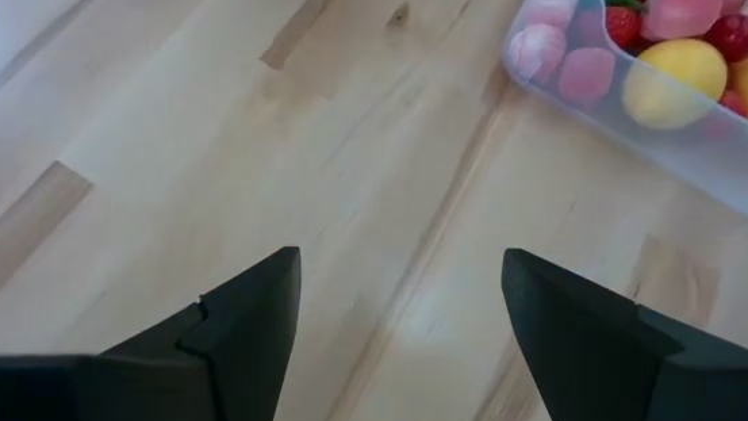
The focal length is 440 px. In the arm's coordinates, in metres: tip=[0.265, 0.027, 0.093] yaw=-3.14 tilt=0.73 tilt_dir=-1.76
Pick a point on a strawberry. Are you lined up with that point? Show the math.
Strawberry: at (622, 18)
Where the gripper would land if it went straight down: (351, 307)
Offset right in the image ≈ 0.134 m
Offset up in the image ≈ 0.143 m
Image right, in the arm's axes = (cos(yaw), sin(yaw)) = (cos(-3.14), sin(-3.14)) = (-1.000, -0.002)
Image up, in the arm's axes = (-sin(yaw), cos(yaw)) = (0.002, -1.000)
Move = offset right · image right + offset up · image up = 0.134 · (-1.000, -0.002) + 0.143 · (0.002, -1.000) = (-0.134, -0.143) m
Target = tip + move = (0.265, 0.027) + (-0.134, -0.143) = (0.131, -0.116) m
Length of the move = √((-0.134)² + (-0.143)²) = 0.196 m
Lined up (within 0.02 m)? 0.196 ≥ 0.02, so no
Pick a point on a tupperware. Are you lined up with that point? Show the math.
Tupperware: at (725, 153)
Where the gripper would land if it went straight down: (351, 307)
Offset right in the image ≈ 0.184 m
Offset up in the image ≈ 0.074 m
Image right, in the arm's axes = (cos(yaw), sin(yaw)) = (cos(-3.14), sin(-3.14)) = (-1.000, -0.002)
Image up, in the arm's axes = (-sin(yaw), cos(yaw)) = (0.002, -1.000)
Move = offset right · image right + offset up · image up = 0.184 · (-1.000, -0.002) + 0.074 · (0.002, -1.000) = (-0.184, -0.074) m
Target = tip + move = (0.265, 0.027) + (-0.184, -0.074) = (0.081, -0.047) m
Length of the move = √((-0.184)² + (-0.074)²) = 0.198 m
Lined up (within 0.02 m)? 0.198 ≥ 0.02, so no
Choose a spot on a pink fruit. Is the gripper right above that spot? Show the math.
Pink fruit: at (686, 2)
Where the gripper would land if it went straight down: (351, 307)
Offset right in the image ≈ 0.154 m
Offset up in the image ≈ 0.141 m
Image right, in the arm's axes = (cos(yaw), sin(yaw)) = (cos(-3.14), sin(-3.14)) = (-1.000, -0.002)
Image up, in the arm's axes = (-sin(yaw), cos(yaw)) = (0.002, -1.000)
Move = offset right · image right + offset up · image up = 0.154 · (-1.000, -0.002) + 0.141 · (0.002, -1.000) = (-0.154, -0.141) m
Target = tip + move = (0.265, 0.027) + (-0.154, -0.141) = (0.111, -0.114) m
Length of the move = √((-0.154)² + (-0.141)²) = 0.209 m
Lined up (within 0.02 m)? 0.209 ≥ 0.02, so no
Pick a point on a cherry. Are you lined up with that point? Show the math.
Cherry: at (736, 31)
Where the gripper would land if it went straight down: (351, 307)
Offset right in the image ≈ 0.188 m
Offset up in the image ≈ 0.133 m
Image right, in the arm's axes = (cos(yaw), sin(yaw)) = (cos(-3.14), sin(-3.14)) = (-1.000, -0.002)
Image up, in the arm's axes = (-sin(yaw), cos(yaw)) = (0.002, -1.000)
Move = offset right · image right + offset up · image up = 0.188 · (-1.000, -0.002) + 0.133 · (0.002, -1.000) = (-0.188, -0.133) m
Target = tip + move = (0.265, 0.027) + (-0.188, -0.133) = (0.077, -0.106) m
Length of the move = √((-0.188)² + (-0.133)²) = 0.230 m
Lined up (within 0.02 m)? 0.230 ≥ 0.02, so no
